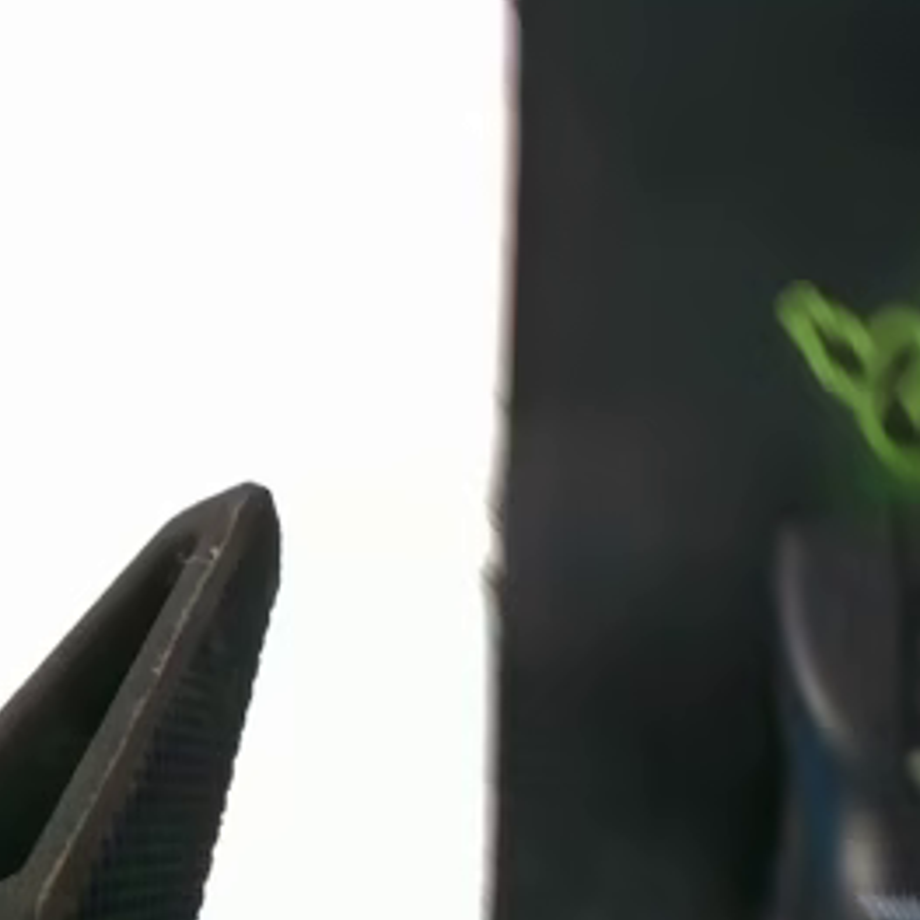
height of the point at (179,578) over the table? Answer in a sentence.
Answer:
It's 2.7 inches up.
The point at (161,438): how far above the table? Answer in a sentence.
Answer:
It's 0.0 inches up.
